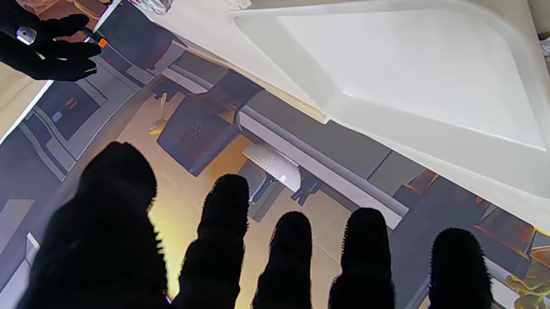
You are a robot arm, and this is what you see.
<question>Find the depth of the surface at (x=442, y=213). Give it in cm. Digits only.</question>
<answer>52.1</answer>
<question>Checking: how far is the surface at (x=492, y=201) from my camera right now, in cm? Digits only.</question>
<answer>49.9</answer>
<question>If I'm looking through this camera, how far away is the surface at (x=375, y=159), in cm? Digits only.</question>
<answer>58.9</answer>
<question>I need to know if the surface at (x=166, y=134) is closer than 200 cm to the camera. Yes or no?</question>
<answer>yes</answer>
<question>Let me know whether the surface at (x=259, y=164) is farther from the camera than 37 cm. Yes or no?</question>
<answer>yes</answer>
